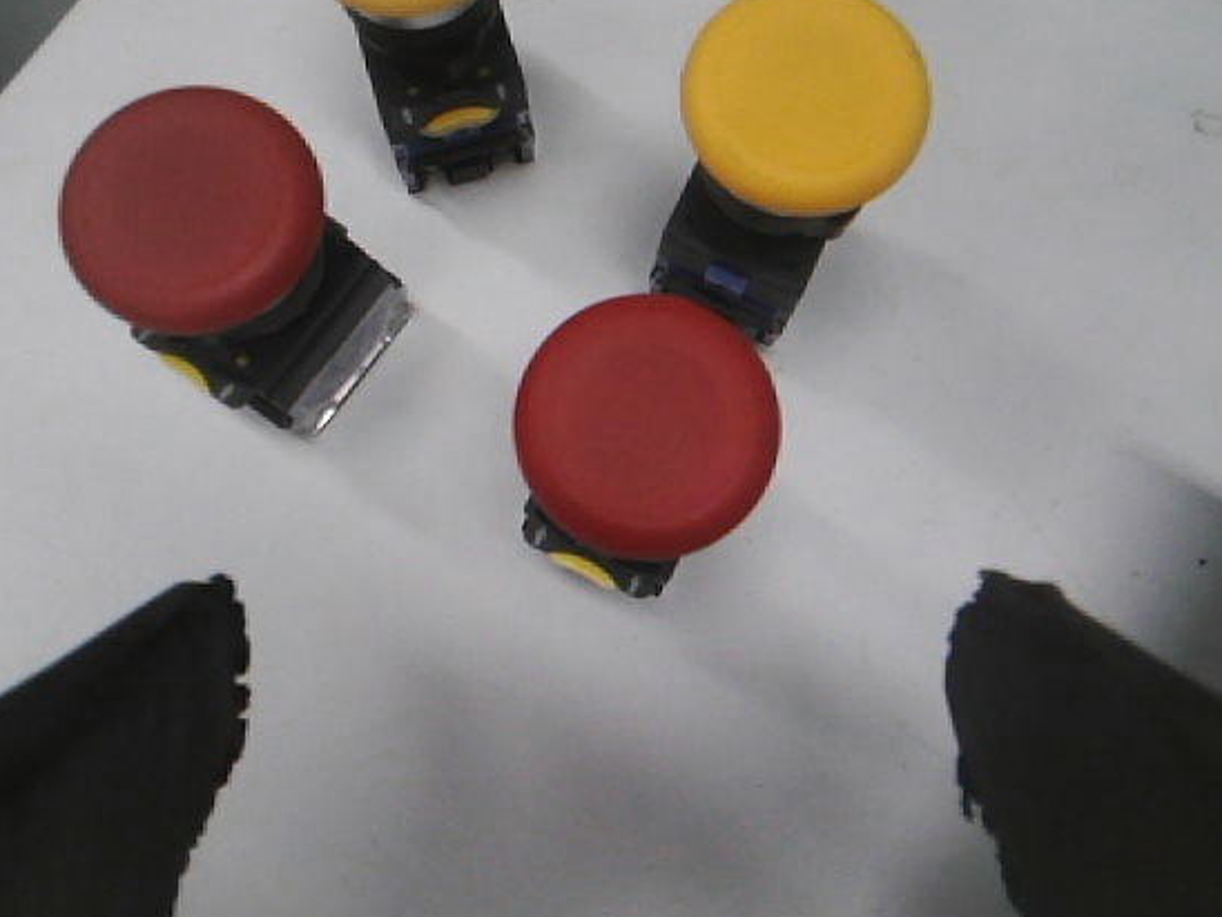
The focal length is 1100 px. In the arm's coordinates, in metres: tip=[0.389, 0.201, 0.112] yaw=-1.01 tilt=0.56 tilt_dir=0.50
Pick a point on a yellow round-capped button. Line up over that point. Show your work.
Yellow round-capped button: at (803, 92)
Going straight down, the gripper lands at: (563, 675)
Gap right in the image ≈ 0.030 m
Gap up in the image ≈ 0.090 m
Image right, in the arm's axes = (cos(yaw), sin(yaw)) = (cos(-1.01), sin(-1.01)) = (0.532, -0.847)
Image up, in the arm's axes = (-sin(yaw), cos(yaw)) = (0.847, 0.532)
Move = gap right × image right + gap up × image up = 0.030 × (0.532, -0.847) + 0.090 × (0.847, 0.532) = (0.092, 0.022) m
Target = tip + move = (0.389, 0.201) + (0.092, 0.022) = (0.481, 0.223) m
Distance to move = √(0.092² + 0.022²) = 0.095 m
Lined up already (within 0.02 m)? 0.095 ≥ 0.02, so no
